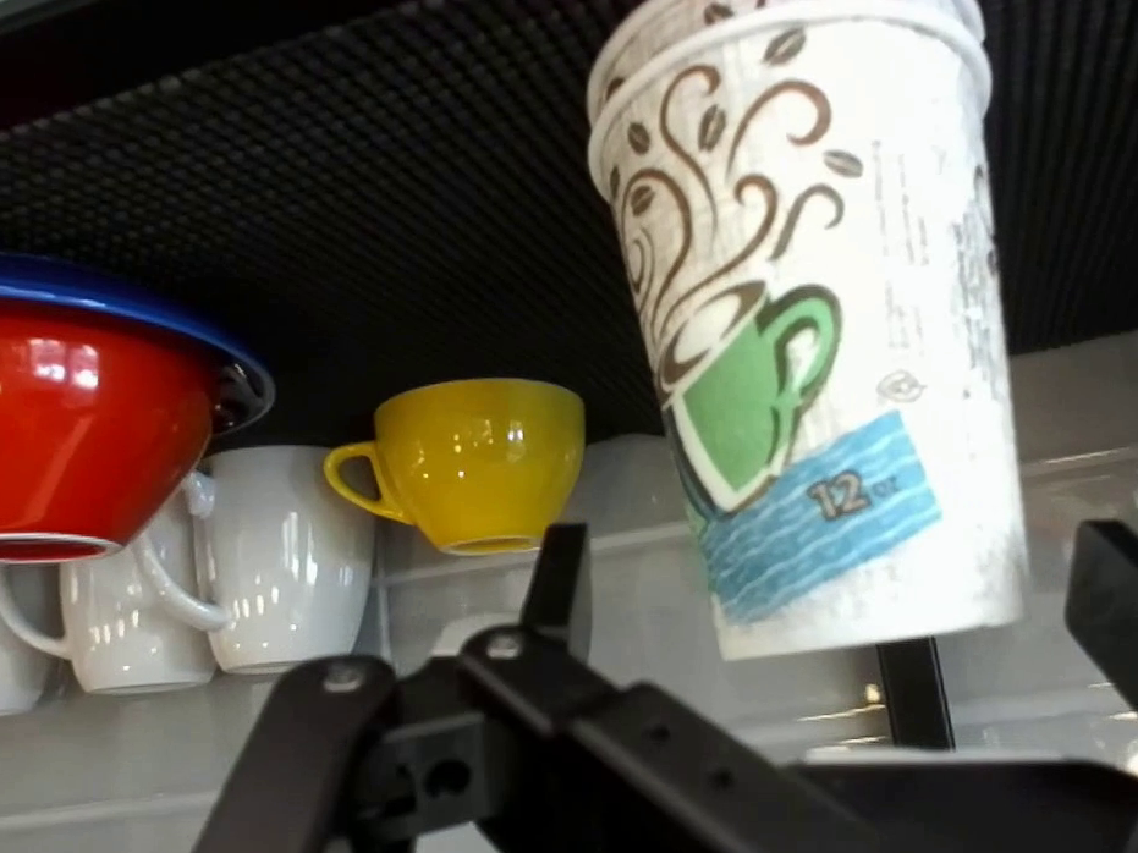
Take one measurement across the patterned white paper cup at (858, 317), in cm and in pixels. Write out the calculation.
Real size ≈ 6.9 cm
Edge pixels: (642, 333), (1000, 307)
Apparent size = √((1000 - 642)² + (333 - 307)²) = 359 px
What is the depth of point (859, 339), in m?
0.156
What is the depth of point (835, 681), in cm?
41.5
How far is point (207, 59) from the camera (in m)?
0.172
